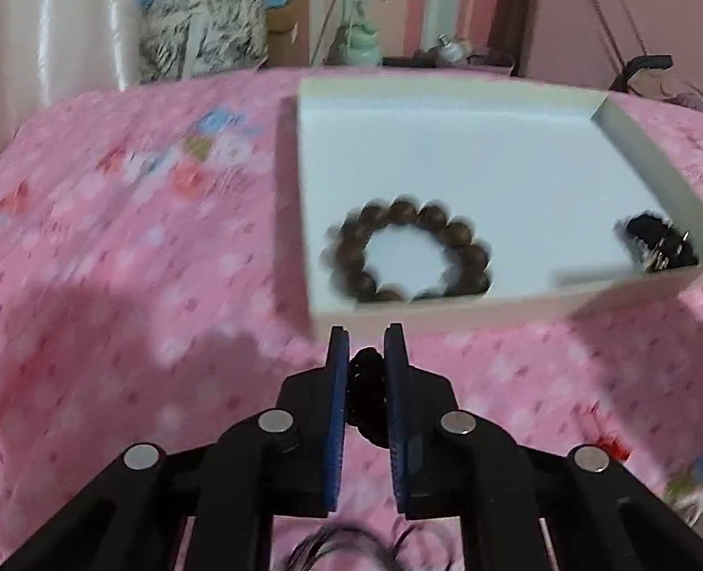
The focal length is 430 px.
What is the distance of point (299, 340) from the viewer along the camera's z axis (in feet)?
0.752

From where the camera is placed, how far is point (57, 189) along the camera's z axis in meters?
0.279

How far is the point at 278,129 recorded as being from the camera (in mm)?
343

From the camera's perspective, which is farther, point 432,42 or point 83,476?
point 432,42

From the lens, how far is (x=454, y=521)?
174 mm

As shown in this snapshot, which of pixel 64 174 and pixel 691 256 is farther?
pixel 64 174

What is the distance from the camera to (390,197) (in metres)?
0.299

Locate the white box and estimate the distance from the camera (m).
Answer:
(674, 200), 0.302 m

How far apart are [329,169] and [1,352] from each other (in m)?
0.263

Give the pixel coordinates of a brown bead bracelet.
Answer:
(408, 253)

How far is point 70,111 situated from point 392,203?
361 millimetres

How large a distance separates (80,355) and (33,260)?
91 millimetres

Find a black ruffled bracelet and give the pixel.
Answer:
(657, 242)

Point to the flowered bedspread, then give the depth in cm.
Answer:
(85, 312), 22.2 cm

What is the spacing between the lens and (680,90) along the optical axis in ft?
2.749

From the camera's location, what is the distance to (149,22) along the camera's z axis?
1.657ft

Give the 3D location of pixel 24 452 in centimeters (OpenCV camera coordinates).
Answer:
(-16.8, 9.3, 16.5)

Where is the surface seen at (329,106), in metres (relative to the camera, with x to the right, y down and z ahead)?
(-0.020, -0.158, 0.361)

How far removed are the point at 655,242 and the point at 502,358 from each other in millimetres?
160

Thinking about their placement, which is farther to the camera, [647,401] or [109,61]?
[109,61]

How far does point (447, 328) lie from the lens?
0.229 metres
